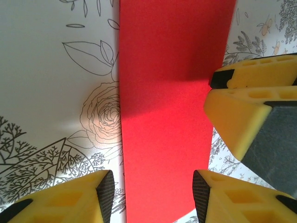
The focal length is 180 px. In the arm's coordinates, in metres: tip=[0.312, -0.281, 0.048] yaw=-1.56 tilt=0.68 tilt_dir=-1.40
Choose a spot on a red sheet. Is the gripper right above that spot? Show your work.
Red sheet: pixel (162, 116)
Going straight down, the gripper lands at: (122, 152)
Gap right in the picture ≈ 0.034 m
Gap up in the picture ≈ 0.016 m
Picture right, in the arm's axes = (cos(yaw), sin(yaw)) = (cos(-1.56), sin(-1.56)) = (0.011, -1.000)
Picture up, in the arm's axes = (-sin(yaw), cos(yaw)) = (1.000, 0.011)
Move = gap right × picture right + gap up × picture up = 0.034 × (0.011, -1.000) + 0.016 × (1.000, 0.011) = (0.016, -0.034) m
Goal = tip + move = (0.312, -0.281) + (0.016, -0.034) = (0.328, -0.315) m
Length of the move = √(0.016² + (-0.034)²) = 0.038 m
Lined up (within 0.02 m)? 0.038 ≥ 0.02, so no
